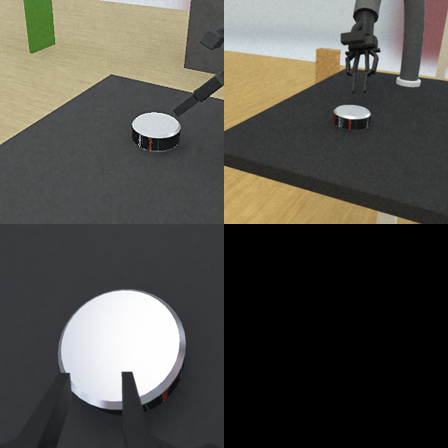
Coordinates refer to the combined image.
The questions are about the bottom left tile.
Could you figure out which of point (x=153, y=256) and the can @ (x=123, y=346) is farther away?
Point (x=153, y=256) is further away.
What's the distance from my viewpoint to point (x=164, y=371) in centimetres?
The camera is 14.3 cm from point (x=164, y=371).
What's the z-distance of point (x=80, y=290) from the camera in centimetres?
That's 22.8 cm.
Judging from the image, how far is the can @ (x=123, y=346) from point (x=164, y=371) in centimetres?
3.0 cm or so.
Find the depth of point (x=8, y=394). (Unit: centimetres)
That's 19.9 cm.
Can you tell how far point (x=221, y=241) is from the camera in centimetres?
It's 21.6 cm away.
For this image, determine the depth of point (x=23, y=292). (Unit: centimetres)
24.2 cm.
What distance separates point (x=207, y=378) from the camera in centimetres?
I'd estimate 16.9 cm.
